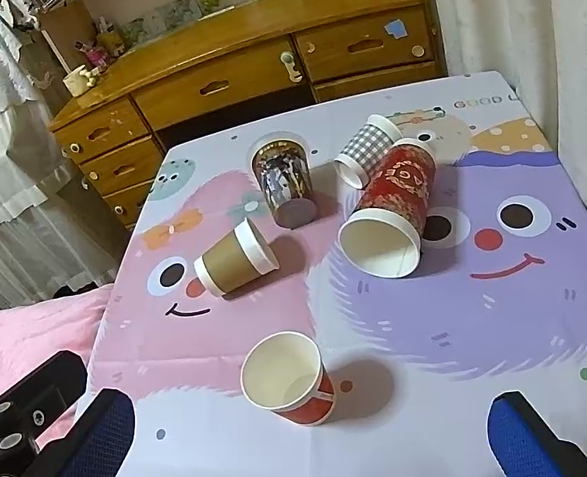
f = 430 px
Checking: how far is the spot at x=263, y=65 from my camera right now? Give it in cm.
Looks like 120.2 centimeters.

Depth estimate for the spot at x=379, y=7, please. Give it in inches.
Estimated at 41.4 inches.

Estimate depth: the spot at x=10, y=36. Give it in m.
The spot at x=10, y=36 sits about 1.278 meters away.

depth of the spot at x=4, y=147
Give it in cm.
The camera is 135.7 centimeters from the spot at x=4, y=147.

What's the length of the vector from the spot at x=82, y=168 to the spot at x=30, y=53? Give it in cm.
Estimated: 56.1 centimeters.

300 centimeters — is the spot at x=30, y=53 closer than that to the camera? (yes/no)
Yes.

